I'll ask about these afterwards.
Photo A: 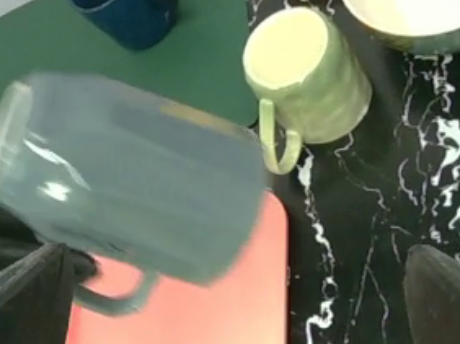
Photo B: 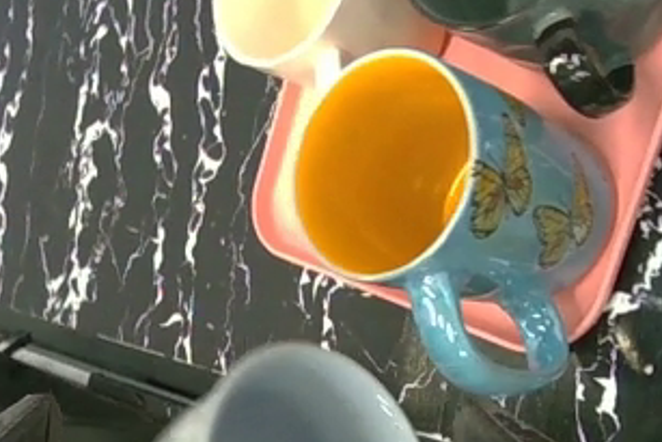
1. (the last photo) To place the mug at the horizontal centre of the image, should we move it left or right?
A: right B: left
B
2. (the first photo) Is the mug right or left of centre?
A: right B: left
A
